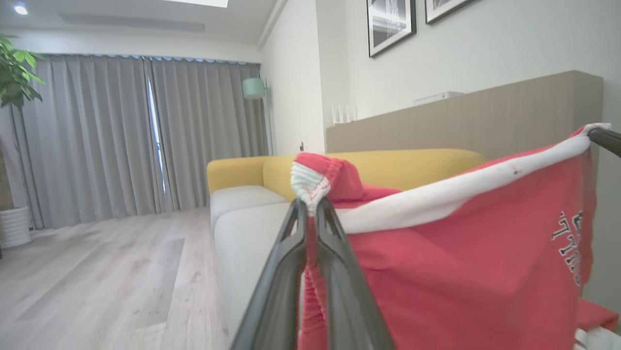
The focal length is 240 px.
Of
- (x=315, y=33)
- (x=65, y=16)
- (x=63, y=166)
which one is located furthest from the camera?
(x=63, y=166)

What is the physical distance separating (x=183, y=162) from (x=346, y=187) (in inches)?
143.70

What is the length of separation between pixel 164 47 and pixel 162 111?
818 millimetres

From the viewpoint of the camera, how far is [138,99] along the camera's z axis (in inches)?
117.76

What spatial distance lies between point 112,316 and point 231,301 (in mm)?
847

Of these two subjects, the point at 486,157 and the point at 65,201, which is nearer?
the point at 486,157

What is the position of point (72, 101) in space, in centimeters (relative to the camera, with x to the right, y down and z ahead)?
(-286.1, -101.8, 271.8)

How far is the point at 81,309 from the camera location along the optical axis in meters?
1.12

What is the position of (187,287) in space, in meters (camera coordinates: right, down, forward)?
(-0.682, 0.566, 1.303)

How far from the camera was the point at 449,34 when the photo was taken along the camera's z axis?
1211 mm

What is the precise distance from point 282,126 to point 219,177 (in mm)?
987

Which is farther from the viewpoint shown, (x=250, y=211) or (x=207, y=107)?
(x=207, y=107)

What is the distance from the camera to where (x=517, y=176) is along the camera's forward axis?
11.5 centimetres

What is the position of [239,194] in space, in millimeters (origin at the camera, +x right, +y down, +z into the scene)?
(-620, 78, 2082)

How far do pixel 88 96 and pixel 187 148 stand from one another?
1.27m

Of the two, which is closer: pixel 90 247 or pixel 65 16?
pixel 90 247

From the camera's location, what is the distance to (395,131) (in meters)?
1.29

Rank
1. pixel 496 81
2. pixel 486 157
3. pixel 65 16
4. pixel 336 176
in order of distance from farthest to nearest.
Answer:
pixel 65 16, pixel 496 81, pixel 486 157, pixel 336 176

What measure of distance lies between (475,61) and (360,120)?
0.66 meters

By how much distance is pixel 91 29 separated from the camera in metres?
2.65

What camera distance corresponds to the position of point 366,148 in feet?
5.02

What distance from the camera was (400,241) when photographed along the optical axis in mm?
101

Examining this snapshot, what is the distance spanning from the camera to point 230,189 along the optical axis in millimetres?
2437
